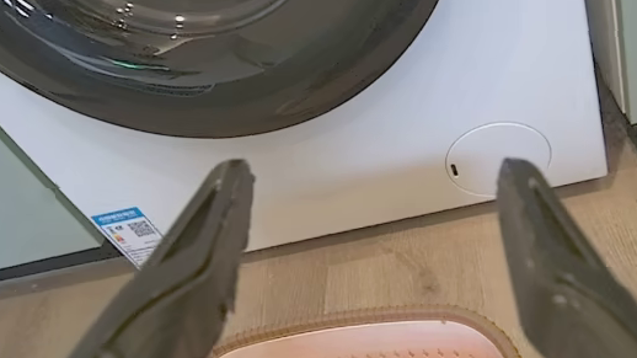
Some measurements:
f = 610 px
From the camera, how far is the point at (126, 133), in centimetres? 66.3 centimetres
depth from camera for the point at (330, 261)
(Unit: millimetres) 774 millimetres
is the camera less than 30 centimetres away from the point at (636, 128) no
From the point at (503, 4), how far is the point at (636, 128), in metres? 0.235 metres
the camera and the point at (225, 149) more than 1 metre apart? no
